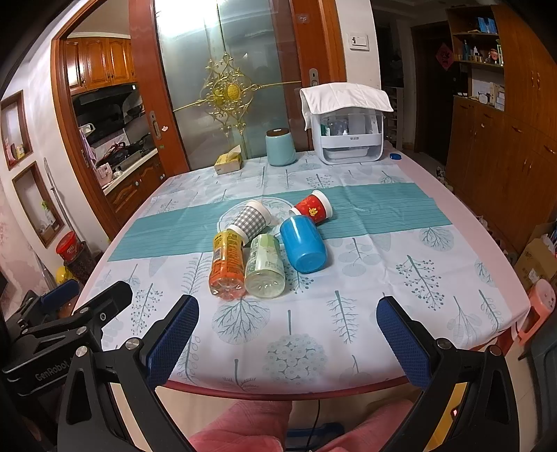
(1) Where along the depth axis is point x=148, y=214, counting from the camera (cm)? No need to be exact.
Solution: Approximately 86 cm.
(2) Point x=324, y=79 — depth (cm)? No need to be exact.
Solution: 90 cm or so.
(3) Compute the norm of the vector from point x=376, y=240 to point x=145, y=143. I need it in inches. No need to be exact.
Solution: Roughly 124 in.
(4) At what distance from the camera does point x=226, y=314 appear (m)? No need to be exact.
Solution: Somewhere near 0.42 m.
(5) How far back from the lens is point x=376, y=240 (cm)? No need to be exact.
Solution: It's roughly 53 cm from the lens.
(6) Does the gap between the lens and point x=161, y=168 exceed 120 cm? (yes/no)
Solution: Yes.
